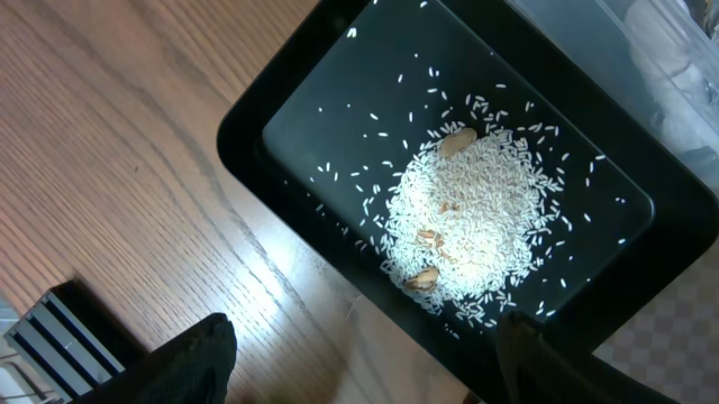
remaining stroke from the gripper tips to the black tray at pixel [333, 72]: 0.202 meters
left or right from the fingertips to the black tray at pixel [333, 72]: left
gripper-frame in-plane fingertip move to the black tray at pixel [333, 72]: 0.020 meters left / 0.042 meters up
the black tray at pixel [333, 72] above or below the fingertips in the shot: above
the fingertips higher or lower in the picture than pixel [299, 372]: higher
